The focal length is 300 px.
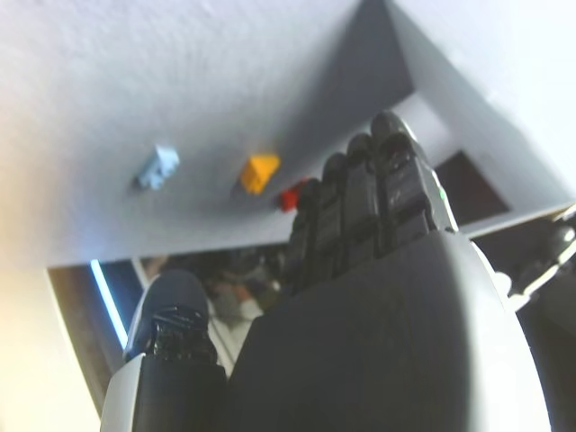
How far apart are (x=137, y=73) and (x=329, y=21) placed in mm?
120

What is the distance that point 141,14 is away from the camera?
13.2cm

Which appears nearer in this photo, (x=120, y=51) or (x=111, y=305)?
(x=120, y=51)

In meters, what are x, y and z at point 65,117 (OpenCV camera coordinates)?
(-0.129, -0.060, 0.155)

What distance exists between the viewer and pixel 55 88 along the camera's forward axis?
14.0 cm

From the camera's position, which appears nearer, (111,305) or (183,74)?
(183,74)

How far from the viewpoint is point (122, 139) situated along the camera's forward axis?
18.8cm

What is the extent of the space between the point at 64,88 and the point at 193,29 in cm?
7.0

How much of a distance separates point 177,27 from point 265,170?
0.487 feet

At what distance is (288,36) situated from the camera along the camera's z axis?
0.183 m

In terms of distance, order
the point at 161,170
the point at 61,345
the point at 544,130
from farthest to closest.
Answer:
1. the point at 61,345
2. the point at 161,170
3. the point at 544,130

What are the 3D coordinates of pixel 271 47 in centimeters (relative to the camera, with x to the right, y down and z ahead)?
(-2.3, -11.3, 18.4)

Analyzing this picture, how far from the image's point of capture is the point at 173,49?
0.502ft

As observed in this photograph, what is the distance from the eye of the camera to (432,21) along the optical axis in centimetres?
16.0

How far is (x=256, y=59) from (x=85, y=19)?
0.090 metres

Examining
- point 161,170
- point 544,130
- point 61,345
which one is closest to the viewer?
point 544,130

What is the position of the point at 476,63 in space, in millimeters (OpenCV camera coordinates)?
(86, -85, 151)

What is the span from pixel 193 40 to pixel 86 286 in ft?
1.586

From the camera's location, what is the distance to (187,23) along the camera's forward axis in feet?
0.478

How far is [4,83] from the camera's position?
0.127m

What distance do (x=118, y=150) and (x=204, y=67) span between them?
0.264 feet

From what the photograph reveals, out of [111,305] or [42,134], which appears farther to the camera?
[111,305]

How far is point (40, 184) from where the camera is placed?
0.185m
